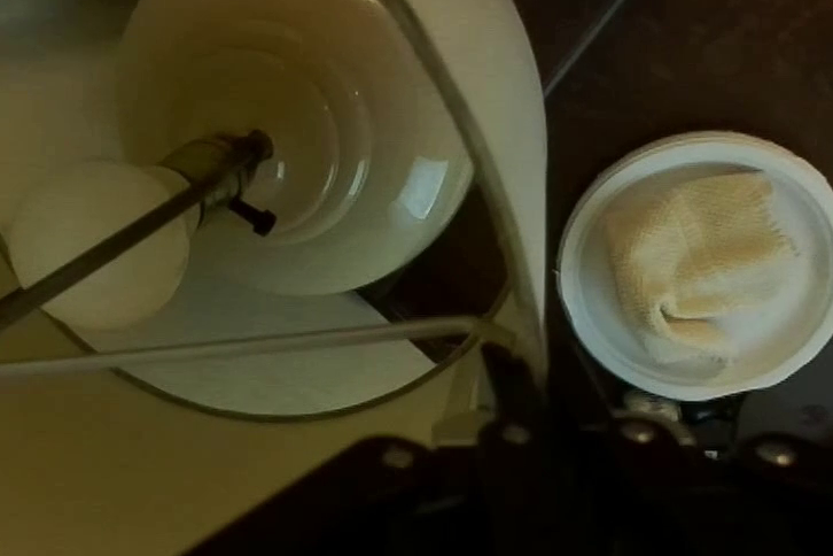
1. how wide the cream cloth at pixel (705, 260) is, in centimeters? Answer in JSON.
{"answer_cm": 16.1}
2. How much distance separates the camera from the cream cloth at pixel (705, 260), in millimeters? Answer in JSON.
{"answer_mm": 747}
